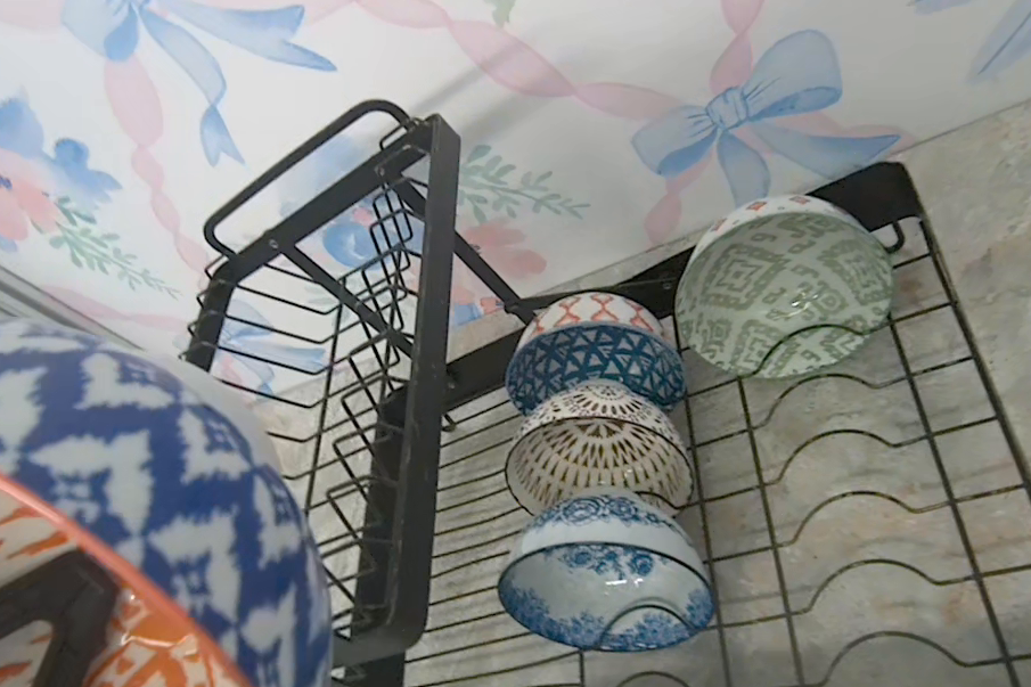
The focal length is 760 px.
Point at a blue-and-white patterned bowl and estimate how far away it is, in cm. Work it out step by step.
Pixel: (577, 354)
Edges: (509, 369), (683, 362)
Apparent span = sqrt((683 - 509)^2 + (369 - 362)^2) = 174 px
Real span: about 10.8 cm
Distance = focal length * real span / apparent span = 760 * 10.8 / 174 = 47.2 cm
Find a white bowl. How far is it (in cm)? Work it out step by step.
Pixel: (599, 440)
Edges: (510, 449), (681, 441)
Apparent span = sqrt((681 - 510)^2 + (449 - 441)^2) = 171 px
Real span: about 9.9 cm
Distance = focal length * real span / apparent span = 760 * 9.9 / 171 = 44.0 cm
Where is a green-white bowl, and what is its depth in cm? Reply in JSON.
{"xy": [790, 274], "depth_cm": 48.1}
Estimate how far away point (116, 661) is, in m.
0.182
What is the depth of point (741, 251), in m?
0.475
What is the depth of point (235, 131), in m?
0.605
